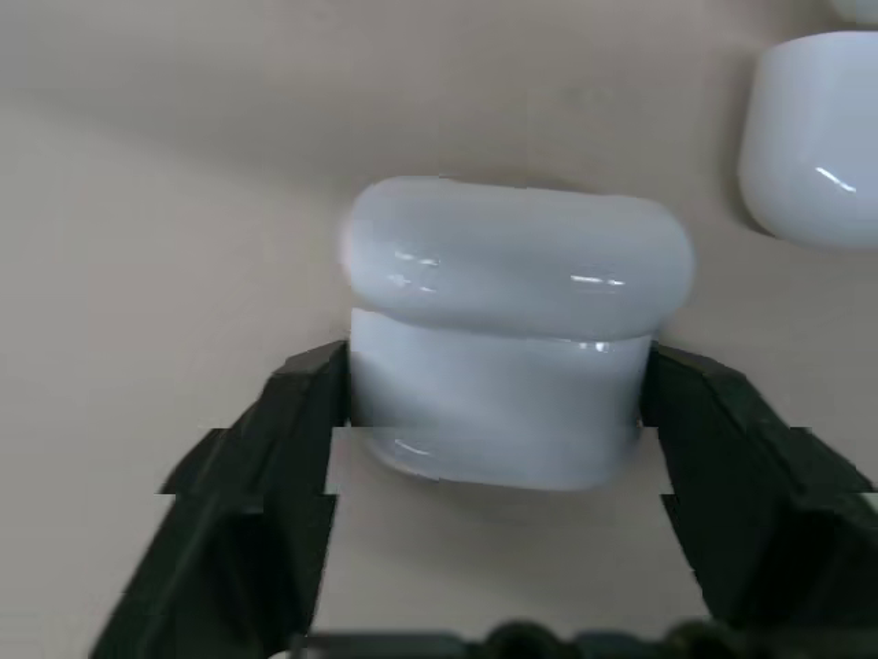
Q1. I need the width of the white case at [515, 345].
A: 1.9 inches B: 3.5 inches C: 1.1 inches D: 6.4 inches
A1. A

Q2. From where this photo was taken, how far away is the white case at [515, 345]?
A: 3.3 inches B: 22.6 inches C: 12.0 inches D: 6.3 inches
A2. A

